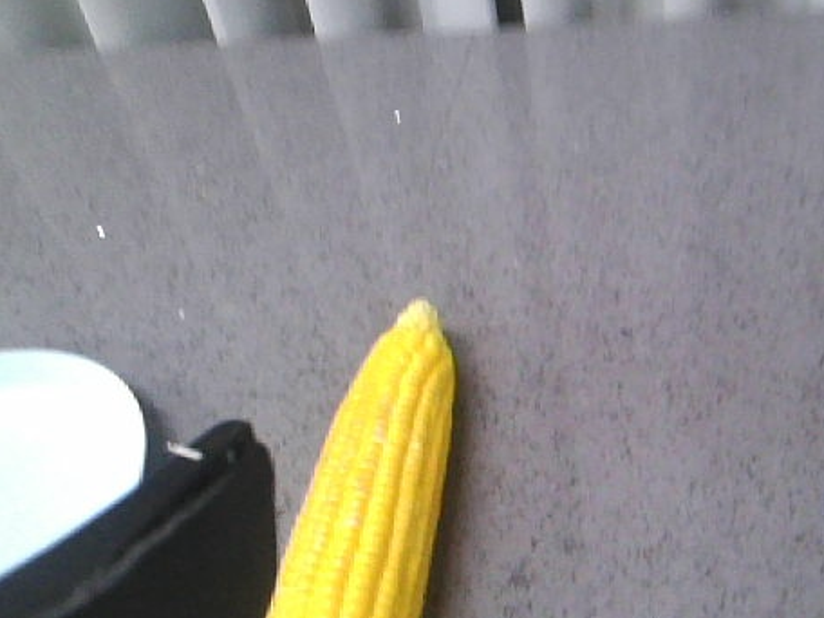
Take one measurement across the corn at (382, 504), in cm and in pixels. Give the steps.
Real size ≈ 4.6 cm
Endpoints: (312, 483), (436, 521)
Size in pixels = √((436 − 312)² + (521 − 483)²) = 130 px
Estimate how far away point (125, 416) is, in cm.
39.2
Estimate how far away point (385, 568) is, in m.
0.291
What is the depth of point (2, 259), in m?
0.523
